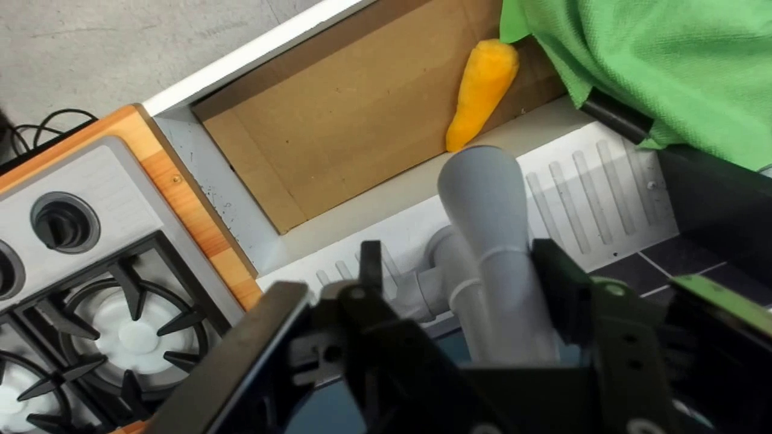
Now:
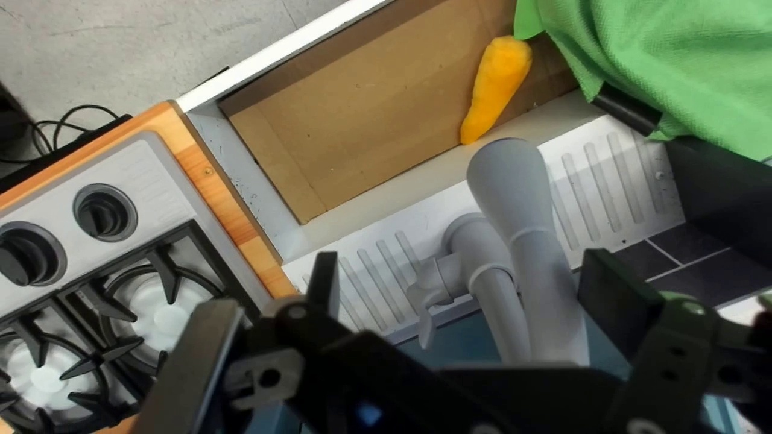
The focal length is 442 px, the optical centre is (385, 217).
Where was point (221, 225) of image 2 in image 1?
[190, 236]
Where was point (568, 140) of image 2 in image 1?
[556, 148]
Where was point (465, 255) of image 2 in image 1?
[446, 269]
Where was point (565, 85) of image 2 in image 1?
[554, 91]
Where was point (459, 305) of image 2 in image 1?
[439, 323]
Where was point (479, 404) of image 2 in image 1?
on the gripper
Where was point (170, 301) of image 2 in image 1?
[135, 317]
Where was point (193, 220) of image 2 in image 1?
[159, 231]
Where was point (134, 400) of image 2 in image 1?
[98, 422]
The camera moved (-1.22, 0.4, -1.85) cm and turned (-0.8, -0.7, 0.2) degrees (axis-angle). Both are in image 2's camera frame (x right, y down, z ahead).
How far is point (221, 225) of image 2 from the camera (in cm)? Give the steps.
Same point in image 1: (190, 236)
Lens distortion: small
Without the rotation = (190, 236) rotated by (0.8, 0.7, -0.2) degrees = (197, 230)
Parallax in x = 197 − 221 = -24 px
Pixels from centre = 197 − 385 = -188 px
Depth = (focal length × move right − pixels from centre × move ahead) ÷ parallax = (442 × (-1.22) − (-188) × (-1.85)) ÷ (-24) = (-539.24 − 347.8) ÷ (-24) = -887.04 ÷ (-24) = 37.0 cm
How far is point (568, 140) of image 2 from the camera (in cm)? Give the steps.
Same point in image 1: (556, 148)
Lens distortion: small
Without the rotation = (556, 148) rotated by (0.8, 0.7, -0.2) degrees = (562, 141)
Parallax in x = 562 − 568 = -6 px, too small to triangulate
Depth by eye ≈ 34.8 cm
